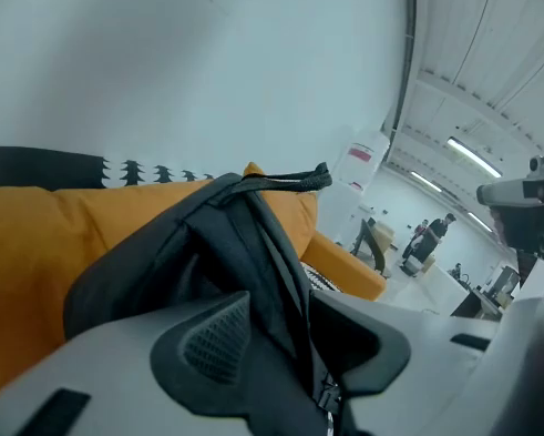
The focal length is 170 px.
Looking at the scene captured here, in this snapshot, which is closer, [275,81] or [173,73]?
[173,73]

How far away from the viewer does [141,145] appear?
0.30 meters

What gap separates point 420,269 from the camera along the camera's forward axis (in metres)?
3.48

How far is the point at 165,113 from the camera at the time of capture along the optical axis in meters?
0.30

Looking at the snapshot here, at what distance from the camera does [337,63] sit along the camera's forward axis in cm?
59.9

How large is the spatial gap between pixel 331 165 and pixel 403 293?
2798 millimetres

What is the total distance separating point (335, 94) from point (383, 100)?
147.8 cm

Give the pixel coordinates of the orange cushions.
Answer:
(16, 252)

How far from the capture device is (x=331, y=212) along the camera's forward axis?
129.5 centimetres

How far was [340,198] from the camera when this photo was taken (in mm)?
1245

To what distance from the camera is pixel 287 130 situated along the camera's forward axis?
652mm

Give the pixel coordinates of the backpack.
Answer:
(204, 252)

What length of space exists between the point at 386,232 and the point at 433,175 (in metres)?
2.77

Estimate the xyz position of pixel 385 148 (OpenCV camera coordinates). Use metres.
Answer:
(0.903, -0.558, 1.121)

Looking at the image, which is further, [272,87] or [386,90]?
[386,90]

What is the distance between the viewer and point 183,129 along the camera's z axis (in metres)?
0.35

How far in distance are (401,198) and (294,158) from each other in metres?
6.27

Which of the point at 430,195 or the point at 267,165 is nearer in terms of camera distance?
the point at 267,165

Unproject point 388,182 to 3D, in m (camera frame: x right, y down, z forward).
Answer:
(4.252, -1.282, 5.293)
